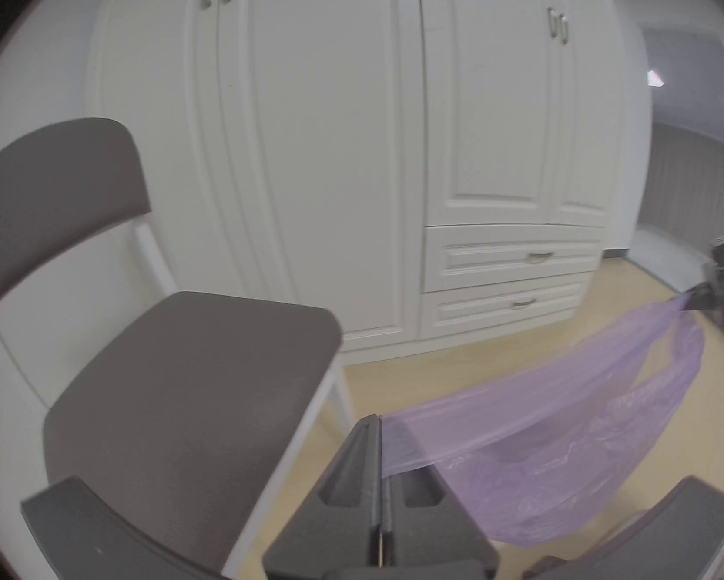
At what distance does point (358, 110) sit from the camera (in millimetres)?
372

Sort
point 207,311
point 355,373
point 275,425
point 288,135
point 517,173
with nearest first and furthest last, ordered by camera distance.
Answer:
1. point 275,425
2. point 207,311
3. point 288,135
4. point 517,173
5. point 355,373

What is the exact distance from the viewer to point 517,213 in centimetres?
50.9

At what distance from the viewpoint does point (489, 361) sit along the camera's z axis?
68.0 centimetres

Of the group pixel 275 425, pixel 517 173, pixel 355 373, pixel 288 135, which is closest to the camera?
pixel 275 425

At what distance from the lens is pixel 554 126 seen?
38.7 centimetres

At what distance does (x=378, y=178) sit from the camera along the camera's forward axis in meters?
0.45

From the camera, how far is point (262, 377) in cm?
18.2

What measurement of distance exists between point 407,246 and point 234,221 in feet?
1.30

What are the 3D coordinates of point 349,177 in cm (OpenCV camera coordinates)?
(-2.8, -23.1, 43.8)

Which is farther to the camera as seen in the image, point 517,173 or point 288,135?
point 517,173

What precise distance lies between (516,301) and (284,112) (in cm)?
83.8

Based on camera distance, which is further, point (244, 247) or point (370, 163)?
point (244, 247)

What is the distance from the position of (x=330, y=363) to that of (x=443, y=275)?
45.2cm

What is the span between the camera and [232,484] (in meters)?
0.10

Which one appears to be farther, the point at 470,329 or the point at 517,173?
the point at 470,329

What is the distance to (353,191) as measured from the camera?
0.45m

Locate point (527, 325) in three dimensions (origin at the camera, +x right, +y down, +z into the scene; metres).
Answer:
(0.658, 0.135, 0.754)

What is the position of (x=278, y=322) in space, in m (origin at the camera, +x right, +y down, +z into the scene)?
(-0.098, 0.037, 0.253)

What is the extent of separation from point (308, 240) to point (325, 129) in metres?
0.23

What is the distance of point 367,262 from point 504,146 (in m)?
0.44

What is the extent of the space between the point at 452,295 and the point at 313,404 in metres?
0.52

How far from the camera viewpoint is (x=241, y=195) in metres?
0.43
